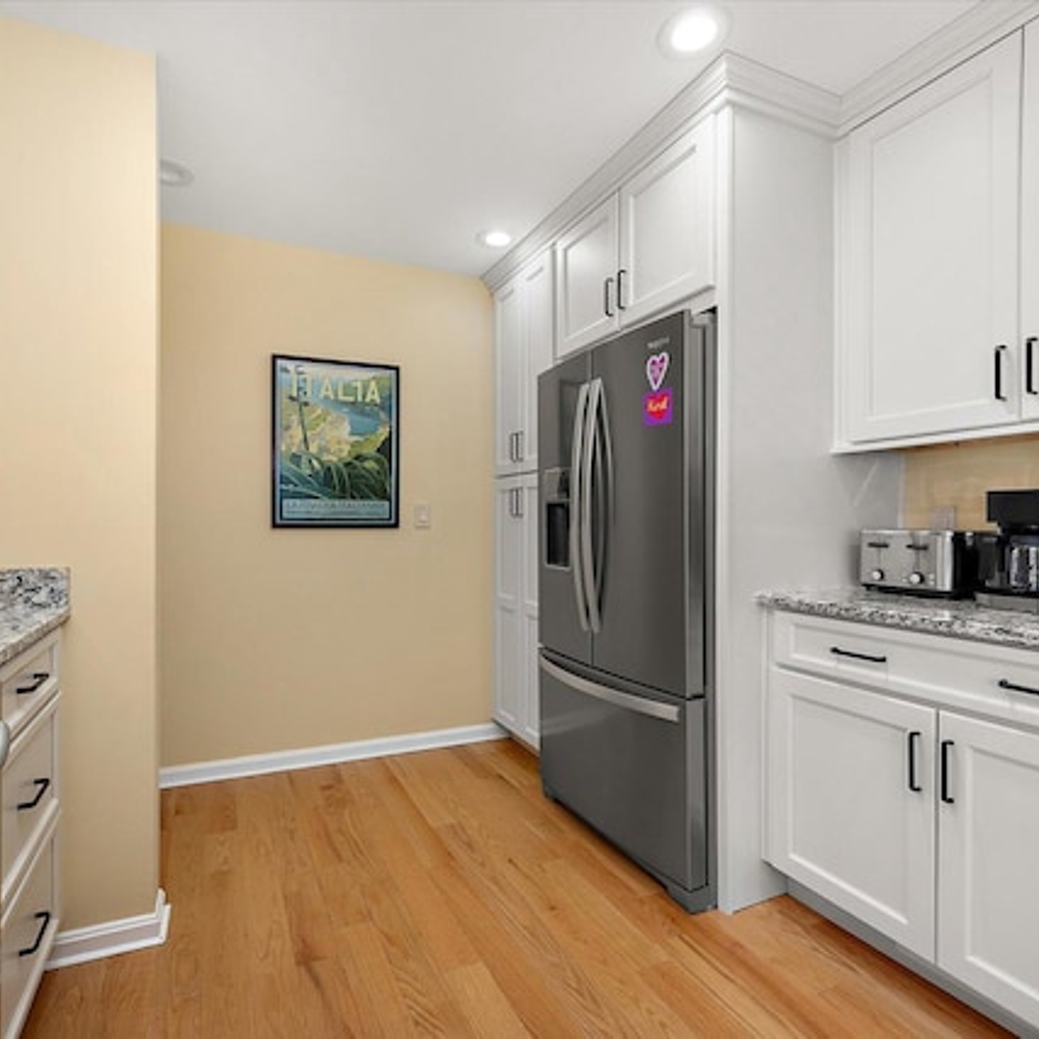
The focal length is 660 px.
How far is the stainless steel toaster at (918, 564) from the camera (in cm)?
181.5
